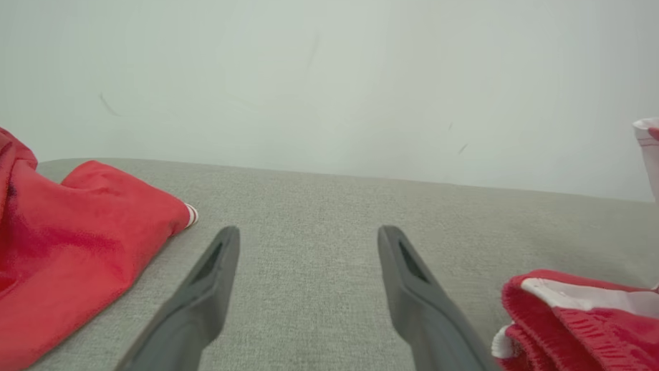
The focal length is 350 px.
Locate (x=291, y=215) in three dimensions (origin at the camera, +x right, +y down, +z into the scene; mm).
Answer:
(-34, 26, 301)

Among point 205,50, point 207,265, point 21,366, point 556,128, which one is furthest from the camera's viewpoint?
point 556,128

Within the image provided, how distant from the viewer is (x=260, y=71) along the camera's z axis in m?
0.509

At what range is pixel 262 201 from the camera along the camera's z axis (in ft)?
1.056

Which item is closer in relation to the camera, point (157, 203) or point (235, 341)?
point (235, 341)

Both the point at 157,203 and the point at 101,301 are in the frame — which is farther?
the point at 157,203

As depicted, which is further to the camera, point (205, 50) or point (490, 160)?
point (490, 160)

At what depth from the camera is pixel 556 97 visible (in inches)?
22.15

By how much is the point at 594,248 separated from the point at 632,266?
1.14 inches

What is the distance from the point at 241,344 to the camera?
0.181 m

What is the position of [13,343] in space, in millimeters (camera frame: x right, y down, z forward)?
(-152, 76, 149)

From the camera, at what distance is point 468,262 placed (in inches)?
10.57

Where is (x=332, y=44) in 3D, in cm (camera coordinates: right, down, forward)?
(0.2, -19.8, 50.2)

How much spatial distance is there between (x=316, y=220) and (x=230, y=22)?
0.337m

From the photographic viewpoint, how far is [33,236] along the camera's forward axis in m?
0.204

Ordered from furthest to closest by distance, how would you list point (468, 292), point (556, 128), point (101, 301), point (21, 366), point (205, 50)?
point (556, 128) > point (205, 50) > point (468, 292) > point (101, 301) > point (21, 366)

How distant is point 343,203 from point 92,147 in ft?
1.473

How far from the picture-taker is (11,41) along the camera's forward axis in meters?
0.460

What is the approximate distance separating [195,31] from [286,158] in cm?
22.4

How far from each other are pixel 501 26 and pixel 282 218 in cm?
43.2

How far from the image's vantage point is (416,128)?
0.564 metres

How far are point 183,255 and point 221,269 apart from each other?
17.4cm

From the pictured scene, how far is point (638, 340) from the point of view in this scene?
0.514ft
